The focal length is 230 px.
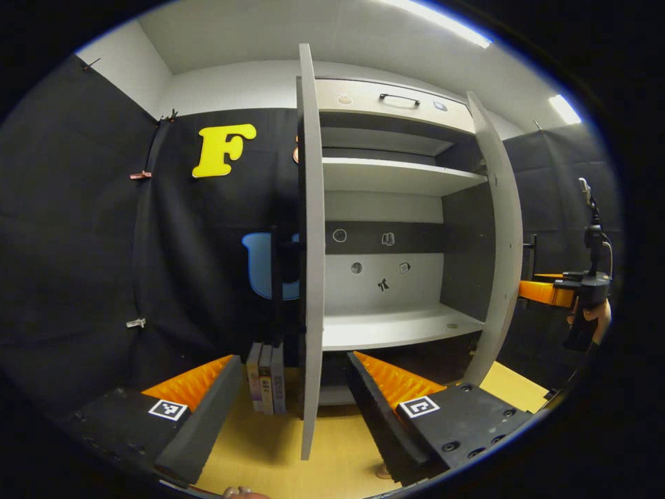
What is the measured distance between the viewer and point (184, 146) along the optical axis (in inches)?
27.52

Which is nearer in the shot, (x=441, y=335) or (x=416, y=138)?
(x=441, y=335)

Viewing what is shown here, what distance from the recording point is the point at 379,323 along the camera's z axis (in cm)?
59.7

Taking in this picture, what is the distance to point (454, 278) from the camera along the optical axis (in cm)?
68.7

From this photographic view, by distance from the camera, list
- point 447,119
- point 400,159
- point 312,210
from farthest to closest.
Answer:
point 400,159 > point 447,119 > point 312,210

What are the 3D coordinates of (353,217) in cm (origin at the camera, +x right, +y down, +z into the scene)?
(7.2, -11.7, 72.5)

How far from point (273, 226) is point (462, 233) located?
27.54 inches

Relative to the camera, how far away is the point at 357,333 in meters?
0.522

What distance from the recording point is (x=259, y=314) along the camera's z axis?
0.888 meters

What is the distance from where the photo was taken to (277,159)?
851 millimetres

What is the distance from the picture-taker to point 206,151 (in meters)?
0.742

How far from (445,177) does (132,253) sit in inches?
42.33

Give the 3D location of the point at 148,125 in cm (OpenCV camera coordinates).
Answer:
(-72.9, -61.7, 54.0)

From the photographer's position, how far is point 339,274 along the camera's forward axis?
2.405 feet

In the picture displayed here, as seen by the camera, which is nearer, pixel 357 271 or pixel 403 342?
pixel 403 342

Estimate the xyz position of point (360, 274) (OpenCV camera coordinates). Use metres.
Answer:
(0.097, 0.093, 0.742)

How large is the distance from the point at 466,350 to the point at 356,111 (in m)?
0.814

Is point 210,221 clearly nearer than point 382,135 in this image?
No

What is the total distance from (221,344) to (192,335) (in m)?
0.141

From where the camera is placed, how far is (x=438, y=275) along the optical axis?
77.2cm

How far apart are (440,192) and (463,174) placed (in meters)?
0.191

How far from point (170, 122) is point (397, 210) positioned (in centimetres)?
106.5

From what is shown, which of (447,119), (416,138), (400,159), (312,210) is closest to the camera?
(312,210)
